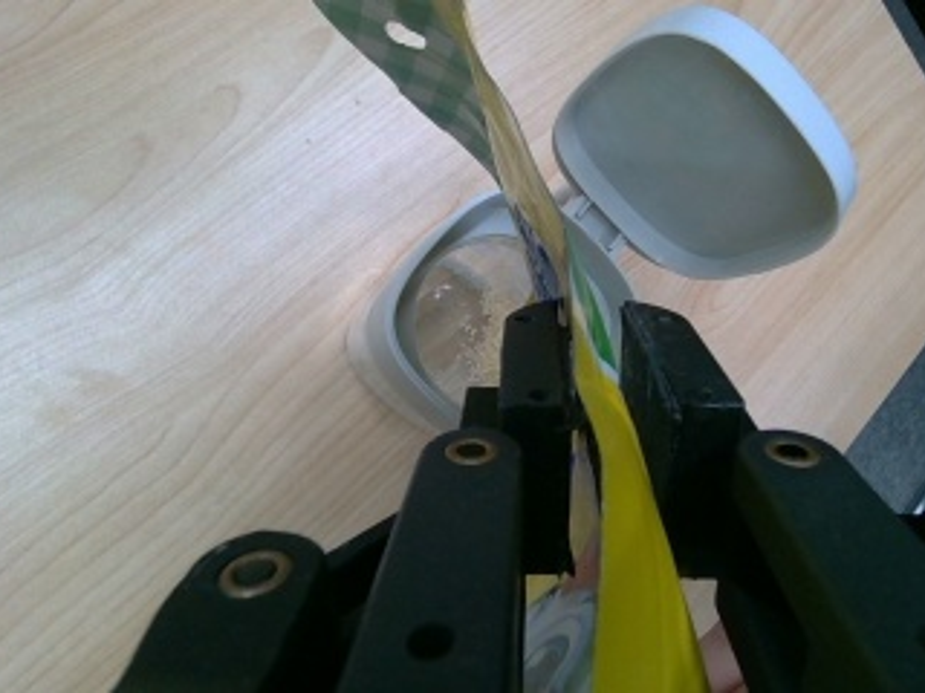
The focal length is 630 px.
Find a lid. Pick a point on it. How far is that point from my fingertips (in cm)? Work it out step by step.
Where the fingertips would meet: at (584, 357), depth ≈ 11.2 cm
Lid: at (700, 145), depth ≈ 16.2 cm
Forward = object depth − fingertip depth = 16.2 − 11.2 = 5.0 cm
Right of the fingertips ≈ 3.5 cm
Down from the fingertips ≈ -5.4 cm
Total distance = √(forward² + right² + down²) = √(5.0² + 3.5² + (-5.4)²) = 8.1 cm
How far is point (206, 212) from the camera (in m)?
0.256
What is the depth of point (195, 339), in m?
0.251
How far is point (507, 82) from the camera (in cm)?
31.0
